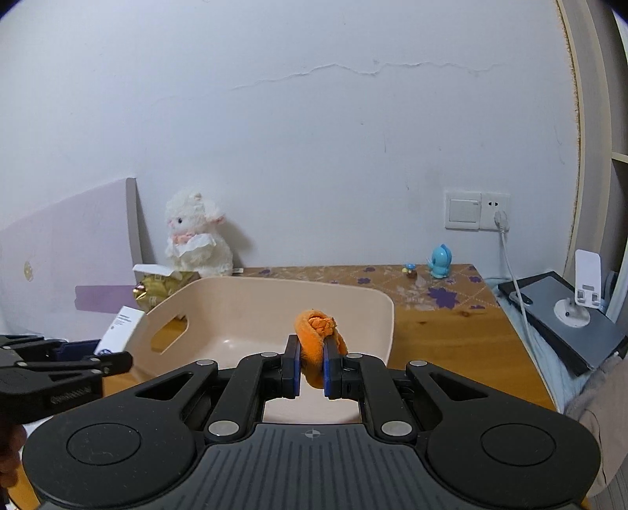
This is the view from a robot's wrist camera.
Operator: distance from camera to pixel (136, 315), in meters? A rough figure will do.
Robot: 0.24 meters
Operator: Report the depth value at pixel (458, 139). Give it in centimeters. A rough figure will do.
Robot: 53 centimeters
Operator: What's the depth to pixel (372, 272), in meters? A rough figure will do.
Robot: 0.65 meters
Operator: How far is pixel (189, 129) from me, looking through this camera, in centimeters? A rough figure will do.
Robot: 60 centimeters
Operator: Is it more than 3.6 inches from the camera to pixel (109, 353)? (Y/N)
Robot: Y
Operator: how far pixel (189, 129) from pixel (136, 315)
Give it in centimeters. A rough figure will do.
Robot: 55 centimeters
